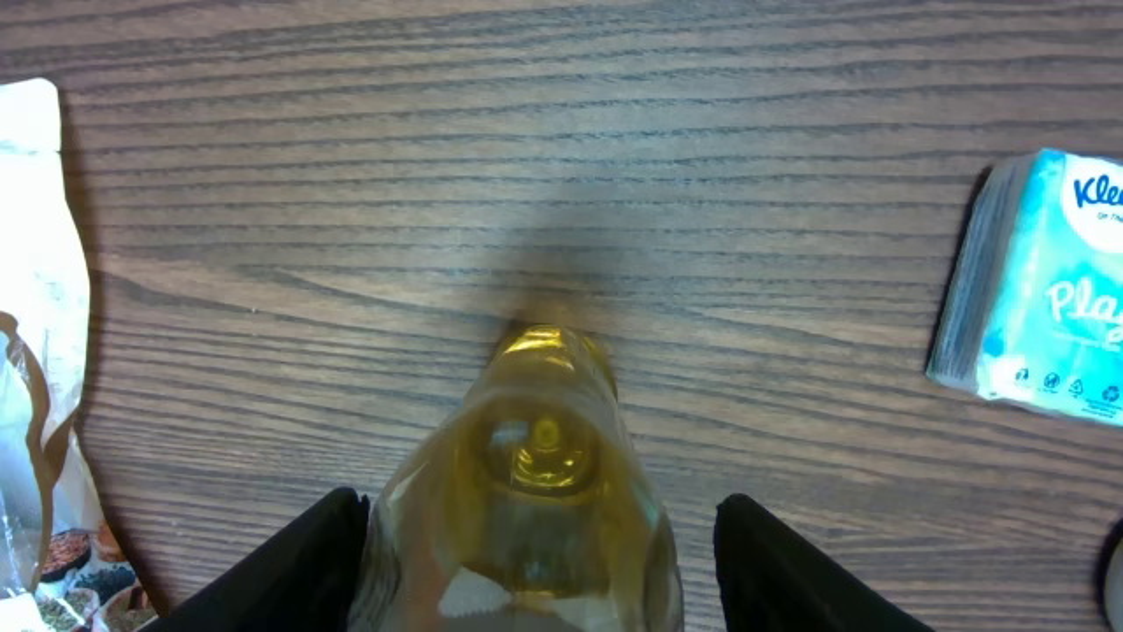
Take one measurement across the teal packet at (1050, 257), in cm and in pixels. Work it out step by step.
True span ~ 7.4 cm
Opposite edges: (1023, 405), (1069, 155)
Span in the image = sqrt((1069 - 1023)**2 + (405 - 155)**2) = 254 px
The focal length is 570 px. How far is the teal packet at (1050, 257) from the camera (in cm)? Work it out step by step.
Distance from the camera = focal length * true span / span in the image = 570 * 7.4 / 254 = 16.6 cm
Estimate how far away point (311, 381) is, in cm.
19.8
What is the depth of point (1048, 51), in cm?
18.5
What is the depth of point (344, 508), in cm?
8.6
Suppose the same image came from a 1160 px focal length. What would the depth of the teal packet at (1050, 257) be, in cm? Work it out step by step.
Distance from the camera = focal length * true span / span in the image = 1160 * 7.4 / 254 = 33.8 cm
